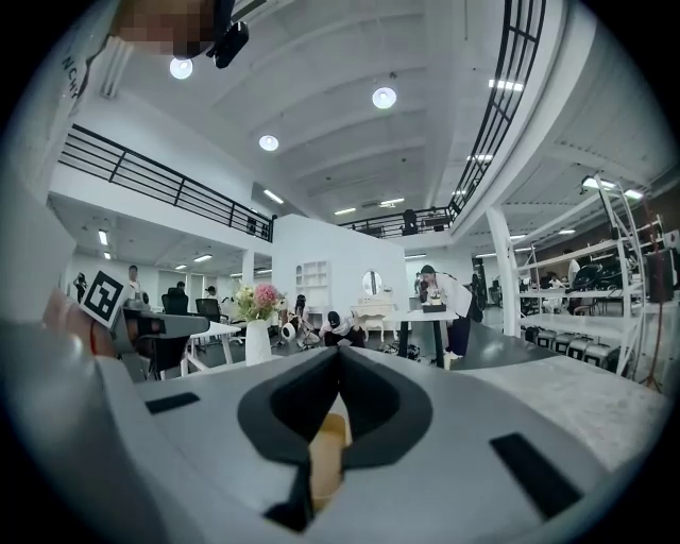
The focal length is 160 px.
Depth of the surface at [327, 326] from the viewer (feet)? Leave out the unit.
8.2
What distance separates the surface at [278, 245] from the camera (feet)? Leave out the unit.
15.2
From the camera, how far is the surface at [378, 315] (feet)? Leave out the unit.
10.1
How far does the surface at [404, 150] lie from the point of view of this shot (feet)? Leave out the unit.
15.4
